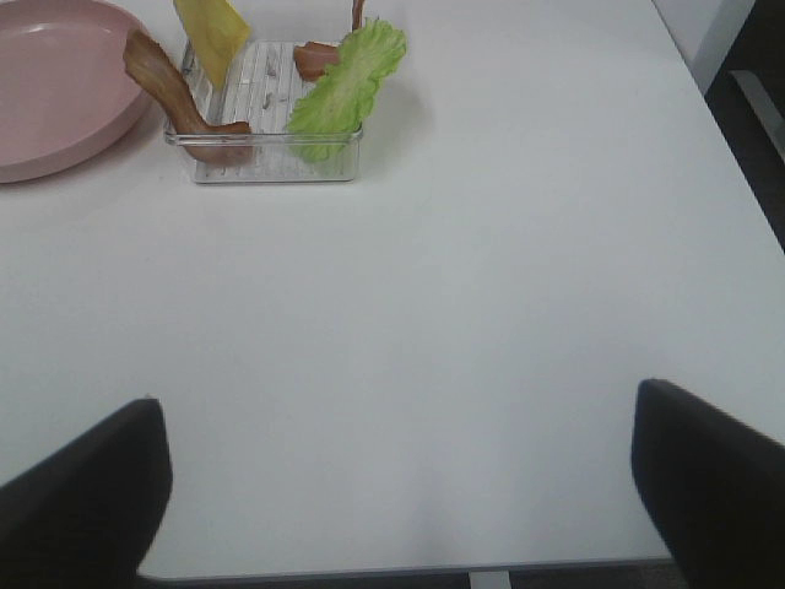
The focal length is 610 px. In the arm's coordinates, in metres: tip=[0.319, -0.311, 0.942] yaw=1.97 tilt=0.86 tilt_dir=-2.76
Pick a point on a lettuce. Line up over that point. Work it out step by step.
Lettuce: pixel (339, 101)
Where the gripper would land: (374, 539)
Gap right in the picture ≈ -0.027 m
Gap up in the picture ≈ 0.286 m
Picture right, in the arm's axes = (cos(yaw), sin(yaw)) = (cos(1.97), sin(1.97)) = (-0.389, 0.921)
Picture up, in the arm's axes = (-sin(yaw), cos(yaw)) = (-0.921, -0.389)
Move = gap right × picture right + gap up × picture up = -0.027 × (-0.389, 0.921) + 0.286 × (-0.921, -0.389) = (-0.253, -0.136) m
Goal = tip + move = (0.319, -0.311) + (-0.253, -0.136) = (0.066, -0.447) m
Distance to move = √((-0.253)² + (-0.136)²) = 0.287 m
Lined up before moving (within 0.02 m)? 0.287 ≥ 0.02, so no
